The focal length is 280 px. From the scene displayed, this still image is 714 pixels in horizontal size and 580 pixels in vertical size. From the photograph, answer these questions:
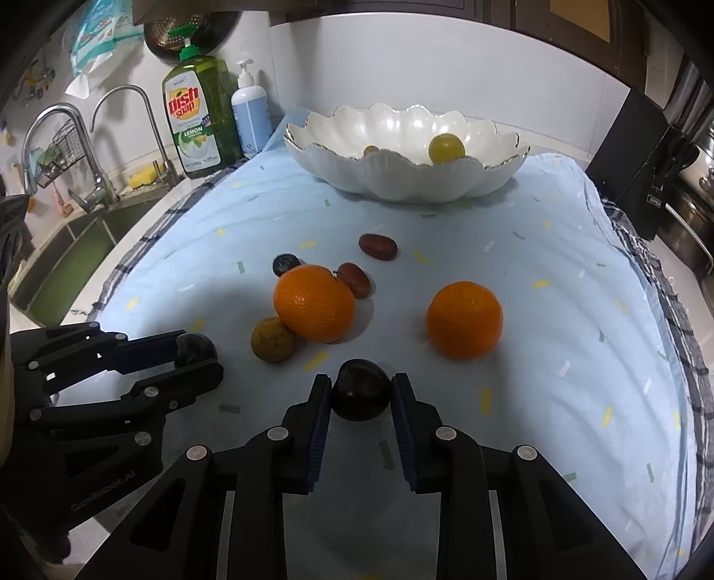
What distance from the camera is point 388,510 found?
101mm

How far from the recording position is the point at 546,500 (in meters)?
0.047

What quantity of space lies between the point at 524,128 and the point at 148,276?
1.943 ft

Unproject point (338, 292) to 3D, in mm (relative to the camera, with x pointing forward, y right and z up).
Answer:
(145, -12, 8)

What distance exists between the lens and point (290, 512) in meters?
0.101

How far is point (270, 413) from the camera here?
13.5 centimetres

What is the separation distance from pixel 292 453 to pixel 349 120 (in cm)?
43.3

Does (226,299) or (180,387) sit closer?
(180,387)

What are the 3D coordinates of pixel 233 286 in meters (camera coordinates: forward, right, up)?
(0.198, -0.099, 0.016)

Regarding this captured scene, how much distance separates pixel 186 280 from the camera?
20.5 centimetres

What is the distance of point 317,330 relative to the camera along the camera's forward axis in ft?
0.472

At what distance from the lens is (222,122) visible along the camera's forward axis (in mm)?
330

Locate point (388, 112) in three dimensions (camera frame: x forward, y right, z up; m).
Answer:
(0.360, 0.045, 0.313)

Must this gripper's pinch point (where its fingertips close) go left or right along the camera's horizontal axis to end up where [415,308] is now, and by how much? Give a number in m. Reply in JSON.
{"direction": "right", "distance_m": 0.035}

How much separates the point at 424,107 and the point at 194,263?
406 millimetres

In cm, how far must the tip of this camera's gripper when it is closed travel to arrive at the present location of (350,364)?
1.3

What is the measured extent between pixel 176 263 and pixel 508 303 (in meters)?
0.288

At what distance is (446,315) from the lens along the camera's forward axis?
0.139 metres

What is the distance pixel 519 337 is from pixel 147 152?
0.804 metres

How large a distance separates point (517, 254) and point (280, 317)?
19.6cm

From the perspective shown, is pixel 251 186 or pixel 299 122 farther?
pixel 299 122

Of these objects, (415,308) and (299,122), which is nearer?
(415,308)

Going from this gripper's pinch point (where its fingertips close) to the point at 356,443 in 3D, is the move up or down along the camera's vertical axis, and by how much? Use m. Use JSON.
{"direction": "down", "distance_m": 0.030}

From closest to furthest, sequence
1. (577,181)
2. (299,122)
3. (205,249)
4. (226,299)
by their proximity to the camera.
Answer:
(226,299) → (205,249) → (577,181) → (299,122)

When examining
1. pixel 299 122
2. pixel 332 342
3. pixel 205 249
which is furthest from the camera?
pixel 299 122

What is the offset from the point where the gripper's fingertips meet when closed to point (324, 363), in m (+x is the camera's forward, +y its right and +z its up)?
(0.024, -0.021, 0.005)

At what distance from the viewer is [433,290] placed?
186mm
